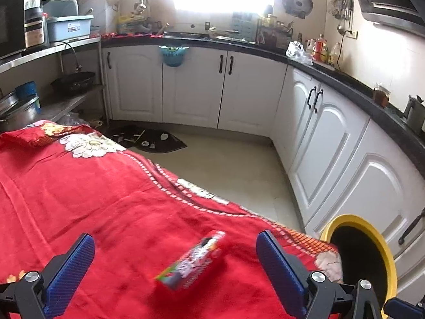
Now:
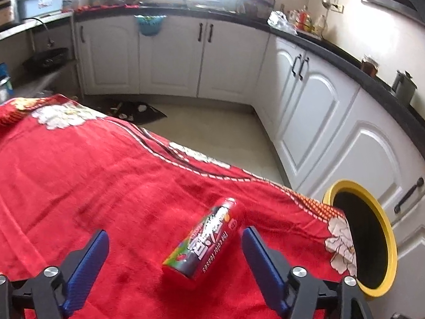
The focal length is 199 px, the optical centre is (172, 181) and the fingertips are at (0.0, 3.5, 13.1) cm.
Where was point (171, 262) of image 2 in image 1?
[161, 277]
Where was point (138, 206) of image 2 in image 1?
[143, 232]
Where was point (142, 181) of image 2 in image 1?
[149, 211]
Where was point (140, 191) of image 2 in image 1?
[147, 220]
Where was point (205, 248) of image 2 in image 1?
[190, 269]
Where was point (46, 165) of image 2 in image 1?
[70, 189]
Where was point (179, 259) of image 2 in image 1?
[167, 275]
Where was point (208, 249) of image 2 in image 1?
[193, 271]
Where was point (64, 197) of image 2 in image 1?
[84, 218]
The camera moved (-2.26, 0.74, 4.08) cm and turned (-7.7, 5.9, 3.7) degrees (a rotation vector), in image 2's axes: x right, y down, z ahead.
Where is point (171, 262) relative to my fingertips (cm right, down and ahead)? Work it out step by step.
Same point in image 1: (161, 277)
Lens distortion: small
Without the rotation = (161, 277) rotated by (7.7, -5.9, -3.7) degrees = (147, 248)
Disparity in x = 147 - 171 = -24 px
Pixels from centre = 147 - 172 = -25 px
Depth = (focal length * move right - pixels from centre * move ahead) / disparity = (199 * (-2.26) - (-25) * 4.08) / (-24) = (-449.74 - (-102)) / (-24) = -347.74 / (-24) = 14.5 cm
Right of the camera ~ -0.1 cm
Down from the camera ~ 6.2 cm
From the fingertips = (right, down, depth) - fingertips = (-0.1, 6.2, 14.5) - (0.0, 3.5, 13.1) = (-0.1, 2.7, 1.4) cm
Is that point where the fingertips would close? no
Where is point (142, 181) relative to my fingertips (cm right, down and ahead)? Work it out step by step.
Same point in image 1: (149, 211)
Lens distortion: small
Without the rotation = (149, 211) rotated by (7.7, -5.9, -3.7) degrees = (129, 186)
Disparity in x = 129 - 142 = -13 px
Pixels from centre = 129 - 172 = -43 px
Depth = (focal length * move right - pixels from centre * move ahead) / disparity = (199 * (-2.26) - (-43) * 4.08) / (-13) = (-449.74 - (-175.44)) / (-13) = -274.3 / (-13) = 21.1 cm
Right of the camera = (x - centre x) * depth / focal length = (142 - 172) * 21.1 / 199 = -3.2 cm
Down from the camera = (y - centre y) * depth / focal length = (181 - 181) * 21.1 / 199 = 0.0 cm
From the fingertips = (right, down, depth) - fingertips = (-3.2, 0.0, 21.1) - (0.0, 3.5, 13.1) = (-3.2, -3.5, 8.0) cm
Is that point where the fingertips would close? no
